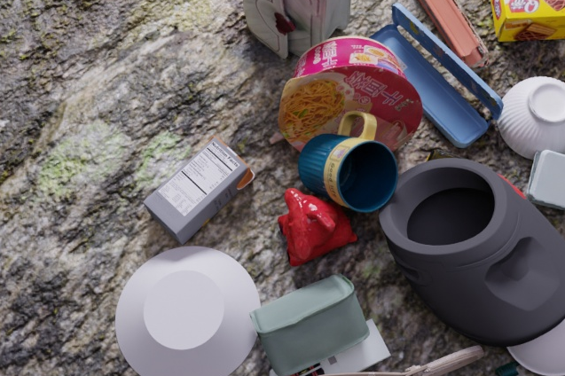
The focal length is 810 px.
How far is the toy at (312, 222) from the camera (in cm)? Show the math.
Edge pixels: (289, 188), (318, 257)
True size ≈ 9.0 cm
Size in pixels = √((318 - 289)² + (257 - 188)²) = 75 px
Distance = focal length · true size / size in pixels = 810 · 9.0 / 75 = 97.2 cm
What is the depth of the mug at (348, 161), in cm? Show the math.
Edge pixels: (355, 111), (355, 211)
True size ≈ 12.1 cm
Size in pixels = 211 - 111 = 100 px
Distance = focal length · true size / size in pixels = 810 · 12.1 / 100 = 98.0 cm
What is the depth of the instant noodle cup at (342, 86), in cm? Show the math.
Edge pixels: (279, 104), (422, 104)
True size ≈ 17.9 cm
Size in pixels = 422 - 279 = 143 px
Distance = focal length · true size / size in pixels = 810 · 17.9 / 143 = 101.4 cm
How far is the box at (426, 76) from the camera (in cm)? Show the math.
Edge pixels: (380, 28), (485, 133)
True size ≈ 19.7 cm
Size in pixels = √((485 - 380)² + (133 - 28)²) = 148 px
Distance = focal length · true size / size in pixels = 810 · 19.7 / 148 = 107.8 cm
